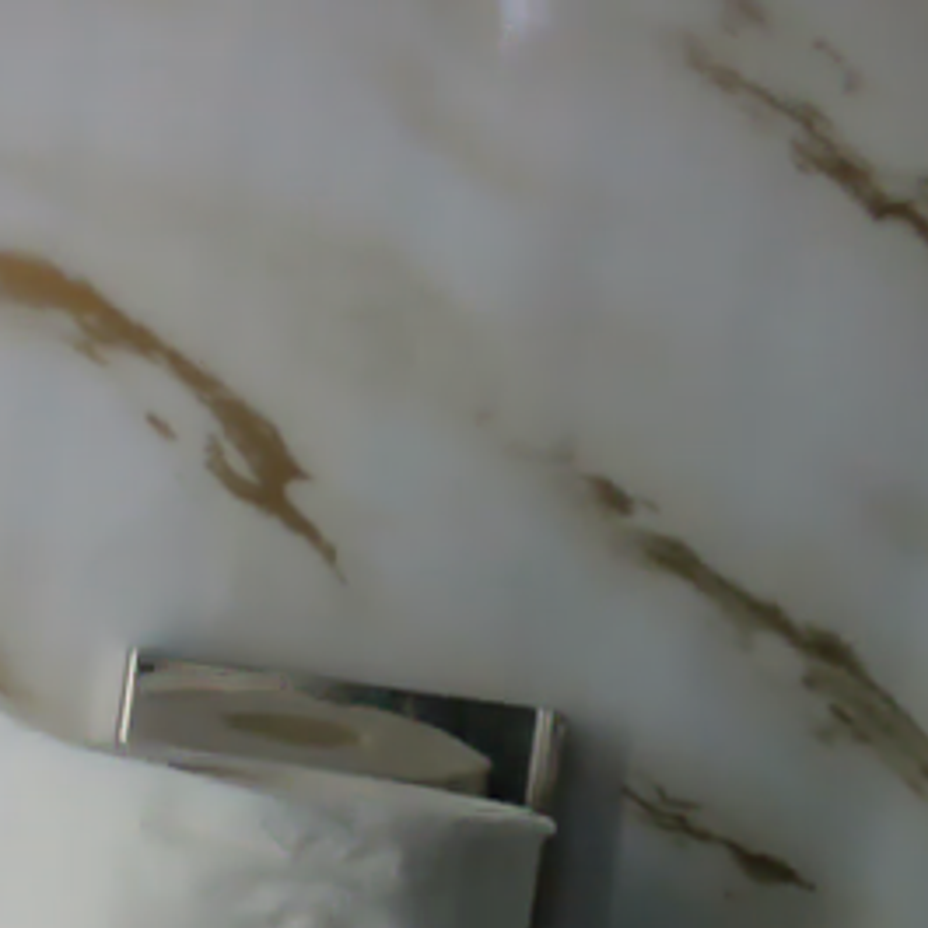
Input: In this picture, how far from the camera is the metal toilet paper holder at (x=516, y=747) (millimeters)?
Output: 350 mm.
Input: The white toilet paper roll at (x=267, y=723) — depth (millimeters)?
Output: 357 mm.
